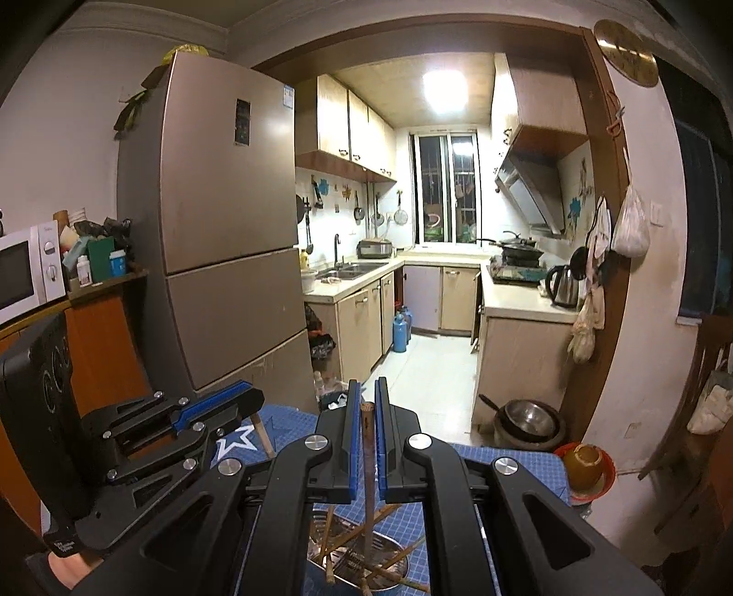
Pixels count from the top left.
Of the two, the spot at (179, 479) and the spot at (166, 217), the farther is the spot at (166, 217).
The distance from the camera to the spot at (540, 302) is 128 cm.
In this image, the depth of the spot at (394, 390) is roughly 203 cm.
